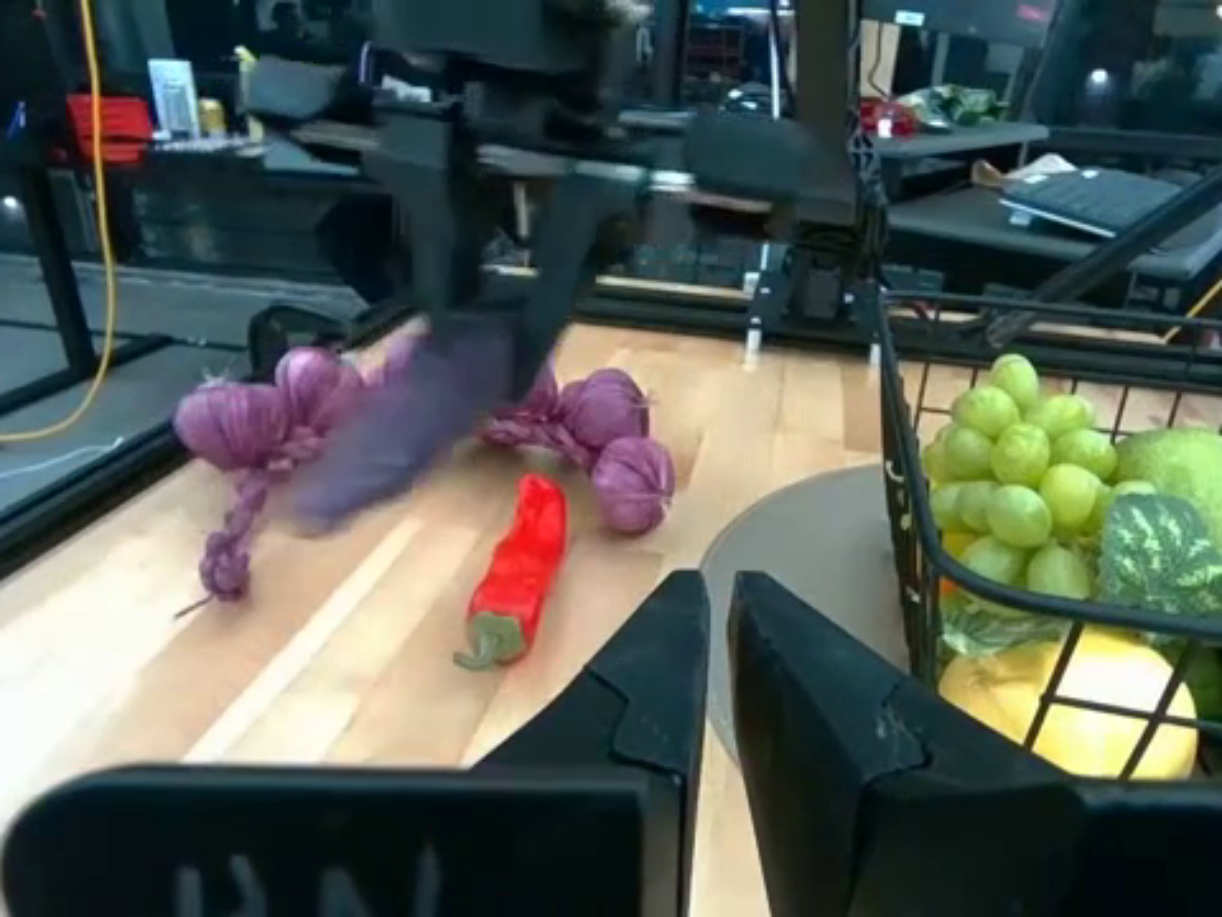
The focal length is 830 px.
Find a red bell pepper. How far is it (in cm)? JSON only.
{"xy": [510, 597], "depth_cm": 36.5}
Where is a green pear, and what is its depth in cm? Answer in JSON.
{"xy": [1200, 469], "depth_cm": 29.1}
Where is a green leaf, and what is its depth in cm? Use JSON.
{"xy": [1164, 571], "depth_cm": 25.5}
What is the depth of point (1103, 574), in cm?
26.6
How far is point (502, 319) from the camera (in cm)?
28.1
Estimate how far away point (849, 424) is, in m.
0.639
